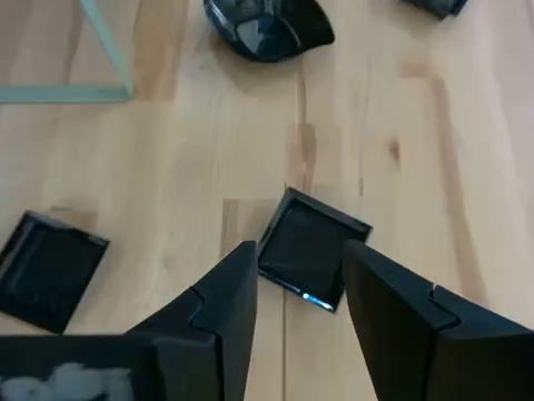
Going 20 cm along the direction the fingers point: short of the square plate at pixel column 303, row 262 still? -> No
How far above or below the gripper's pointing line does the square plate at pixel column 303, row 262 sit in the in-hand camera? I need it in cm. Digits only. Count down as positive. -> 6.7
